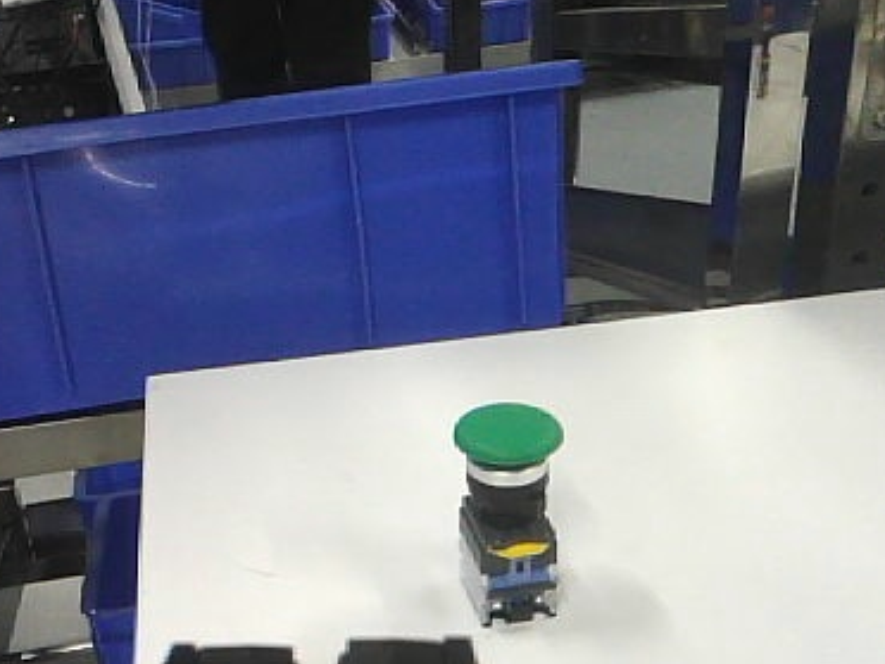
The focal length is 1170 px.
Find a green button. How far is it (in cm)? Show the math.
Position in the image: (496, 434)
Opposite edges: (455, 435), (562, 435)
Span in pixels = 562 - 455 = 107 px
Physical span ~ 3.7 cm
Distance from the camera = focal length * physical span / span in pixels = 1170 * 3.7 / 107 = 40.5 cm
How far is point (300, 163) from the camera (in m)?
0.696
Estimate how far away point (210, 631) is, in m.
0.432
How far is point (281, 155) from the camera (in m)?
0.691
